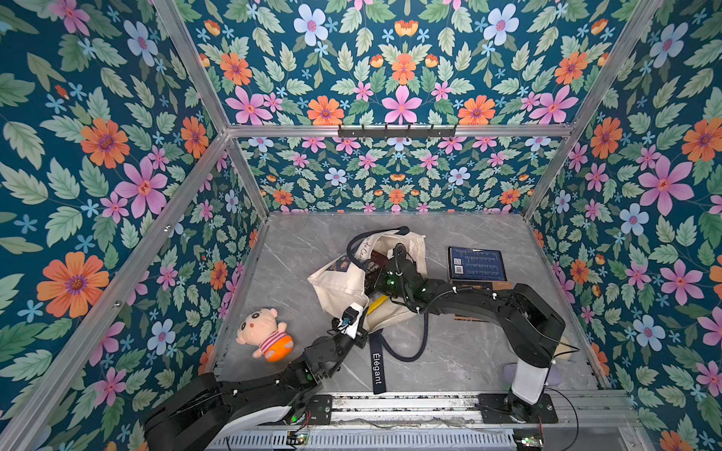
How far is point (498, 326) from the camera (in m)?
0.49
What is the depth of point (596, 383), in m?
0.81
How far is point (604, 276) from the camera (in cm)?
86.2
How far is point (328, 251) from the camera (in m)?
1.09
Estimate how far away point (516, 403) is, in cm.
66.0
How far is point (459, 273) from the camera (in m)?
1.01
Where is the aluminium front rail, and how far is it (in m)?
(578, 419), 0.696 m
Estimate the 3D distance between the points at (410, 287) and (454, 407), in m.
0.38
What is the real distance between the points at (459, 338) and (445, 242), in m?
0.39
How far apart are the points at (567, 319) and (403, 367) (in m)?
0.62
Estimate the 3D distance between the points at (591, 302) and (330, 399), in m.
0.88
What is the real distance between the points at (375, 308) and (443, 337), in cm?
23.5
